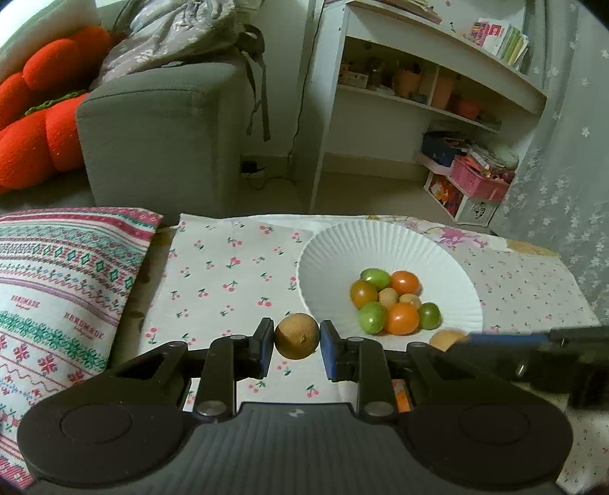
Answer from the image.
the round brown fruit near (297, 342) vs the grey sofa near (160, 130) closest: The round brown fruit.
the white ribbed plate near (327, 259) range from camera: 0.313 m.
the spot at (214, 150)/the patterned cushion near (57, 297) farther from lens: The spot at (214, 150).
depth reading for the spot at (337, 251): 0.325 m.
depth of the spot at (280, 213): 1.011 m.
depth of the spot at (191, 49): 0.373 m.
